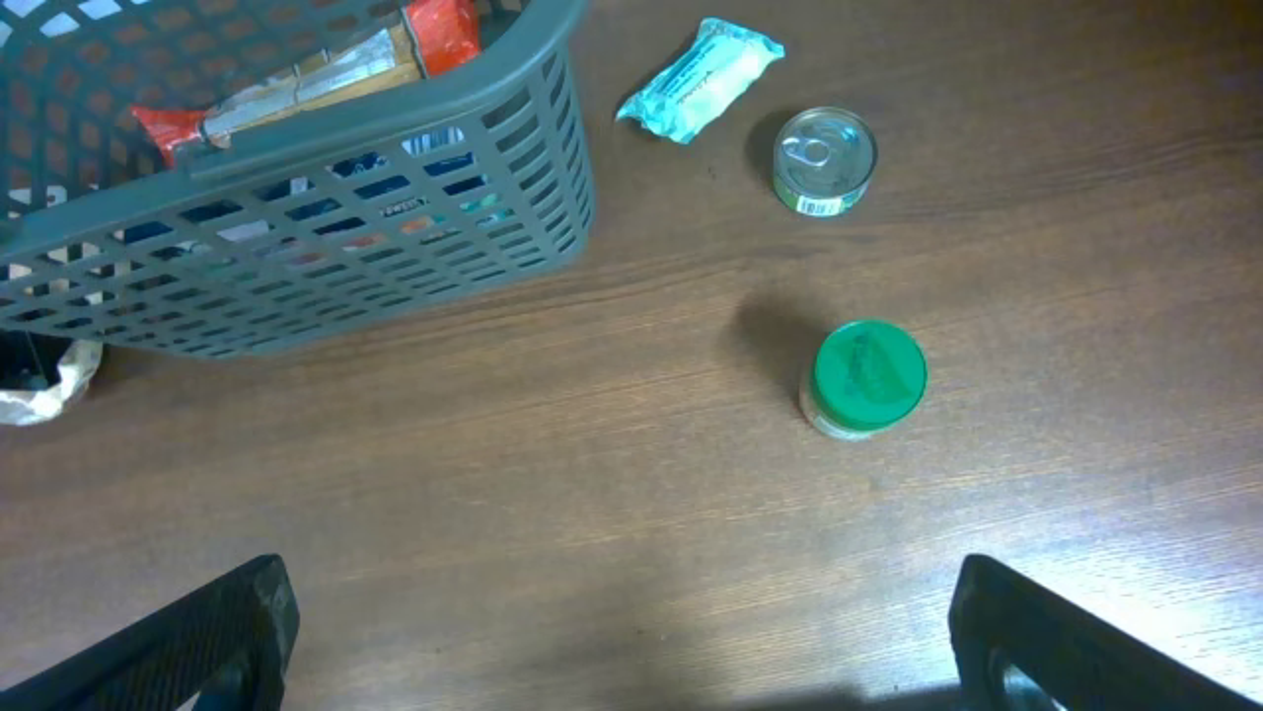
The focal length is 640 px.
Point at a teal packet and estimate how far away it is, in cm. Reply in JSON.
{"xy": [699, 85], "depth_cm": 49.9}
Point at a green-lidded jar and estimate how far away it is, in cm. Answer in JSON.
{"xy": [865, 378], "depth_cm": 38.4}
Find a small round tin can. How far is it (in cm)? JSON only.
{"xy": [825, 145], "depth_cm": 47.7}
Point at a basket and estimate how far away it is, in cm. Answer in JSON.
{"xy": [397, 200], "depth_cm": 31.3}
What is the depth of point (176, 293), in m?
0.360
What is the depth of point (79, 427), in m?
0.542
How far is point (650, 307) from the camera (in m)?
0.500
